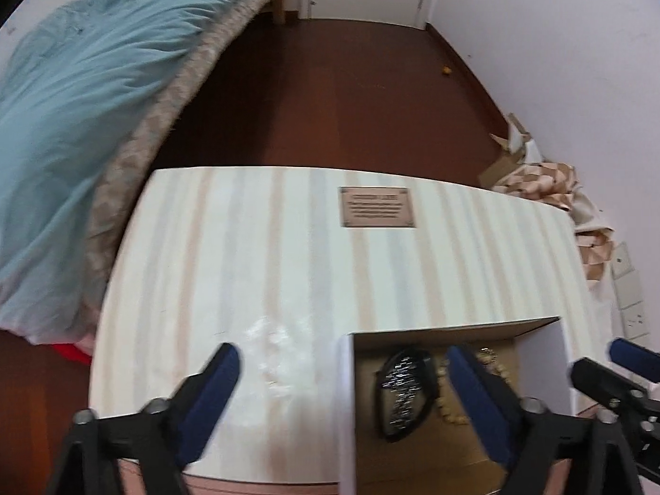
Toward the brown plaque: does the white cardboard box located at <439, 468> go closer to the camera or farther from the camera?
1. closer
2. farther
2. farther
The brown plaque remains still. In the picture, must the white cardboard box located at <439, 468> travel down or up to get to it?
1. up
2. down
1. up
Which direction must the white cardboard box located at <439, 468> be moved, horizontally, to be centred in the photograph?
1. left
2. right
1. left
